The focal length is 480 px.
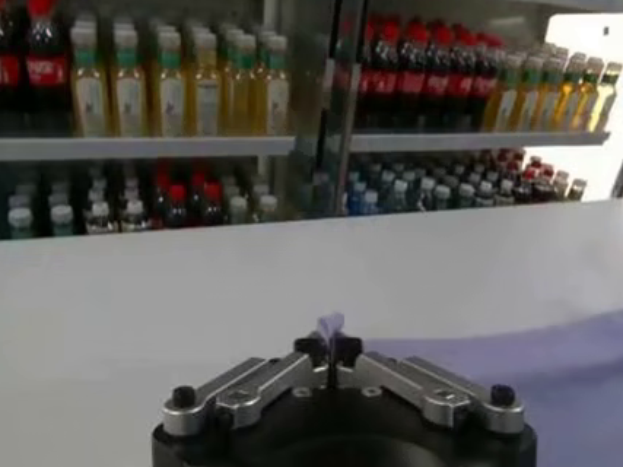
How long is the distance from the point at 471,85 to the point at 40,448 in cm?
117.8

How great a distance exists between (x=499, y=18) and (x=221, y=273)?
146.2cm

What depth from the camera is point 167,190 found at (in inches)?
40.05

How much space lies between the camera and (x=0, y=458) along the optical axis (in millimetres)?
242

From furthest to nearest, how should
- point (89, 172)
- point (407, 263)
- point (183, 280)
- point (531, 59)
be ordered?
point (531, 59) > point (89, 172) > point (407, 263) > point (183, 280)

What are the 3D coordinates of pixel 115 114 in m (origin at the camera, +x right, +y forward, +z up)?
(-0.372, 0.901, 0.226)

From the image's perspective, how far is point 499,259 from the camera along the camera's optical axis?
0.500 m

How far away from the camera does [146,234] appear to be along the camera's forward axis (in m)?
0.456

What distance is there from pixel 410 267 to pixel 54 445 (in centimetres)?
32.3

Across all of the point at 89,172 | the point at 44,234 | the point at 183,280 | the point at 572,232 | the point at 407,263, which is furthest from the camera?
the point at 89,172

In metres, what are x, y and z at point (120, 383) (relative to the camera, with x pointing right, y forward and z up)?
(-0.119, 0.295, -0.093)

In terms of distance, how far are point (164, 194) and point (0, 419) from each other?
790 mm

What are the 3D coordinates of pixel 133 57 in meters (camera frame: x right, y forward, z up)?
(-0.327, 0.867, 0.322)

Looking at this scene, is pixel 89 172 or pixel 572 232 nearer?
pixel 572 232

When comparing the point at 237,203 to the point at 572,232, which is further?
the point at 237,203

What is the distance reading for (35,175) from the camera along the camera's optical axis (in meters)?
1.055

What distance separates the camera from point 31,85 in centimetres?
82.5

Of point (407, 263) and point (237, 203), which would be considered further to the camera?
point (237, 203)

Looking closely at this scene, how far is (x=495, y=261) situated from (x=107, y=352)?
373 mm

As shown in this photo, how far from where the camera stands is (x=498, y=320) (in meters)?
0.405

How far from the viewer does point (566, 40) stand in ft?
5.362

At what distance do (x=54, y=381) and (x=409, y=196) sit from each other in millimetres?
1074

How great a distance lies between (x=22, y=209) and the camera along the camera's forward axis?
91.7 cm
